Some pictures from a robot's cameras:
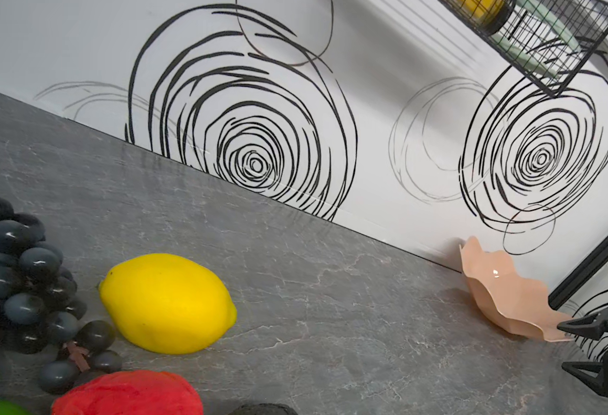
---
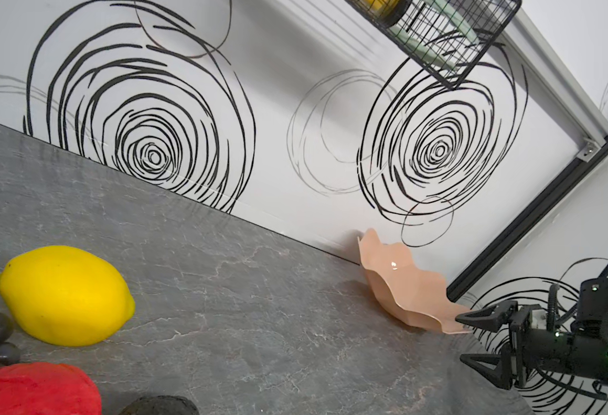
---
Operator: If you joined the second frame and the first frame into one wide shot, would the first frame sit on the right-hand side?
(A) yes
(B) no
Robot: (B)
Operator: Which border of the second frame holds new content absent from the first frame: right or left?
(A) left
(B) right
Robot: (B)
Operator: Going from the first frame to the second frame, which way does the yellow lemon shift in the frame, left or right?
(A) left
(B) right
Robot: (A)
